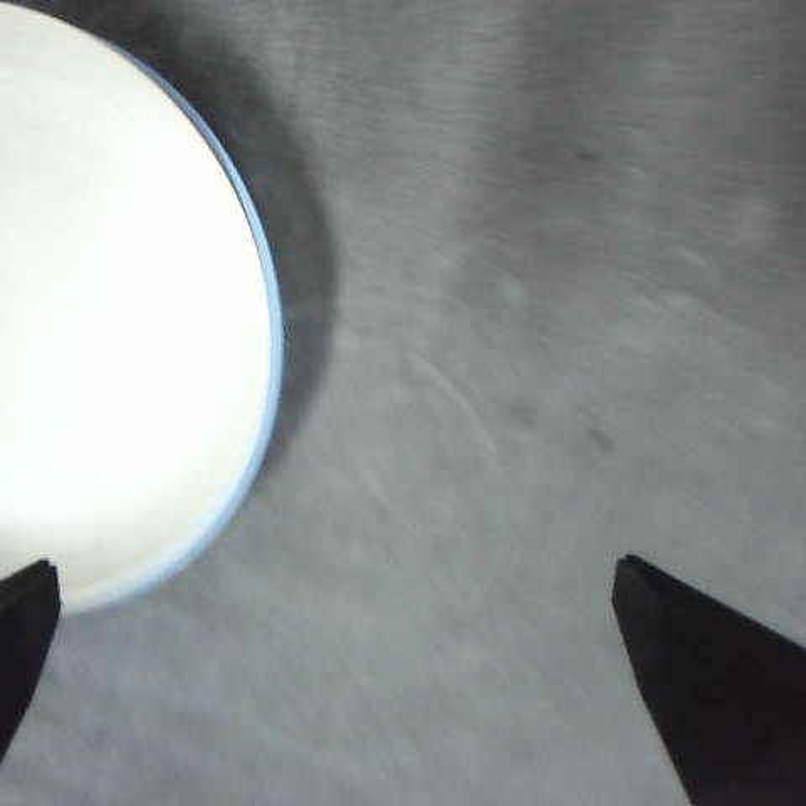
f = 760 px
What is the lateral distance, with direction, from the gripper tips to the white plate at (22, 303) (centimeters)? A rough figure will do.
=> Left: 11 centimeters.
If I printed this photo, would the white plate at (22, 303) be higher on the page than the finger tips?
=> Yes.
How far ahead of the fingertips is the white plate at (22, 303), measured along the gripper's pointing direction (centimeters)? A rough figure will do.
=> 16 centimeters.
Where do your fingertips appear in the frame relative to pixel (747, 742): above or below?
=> Above.
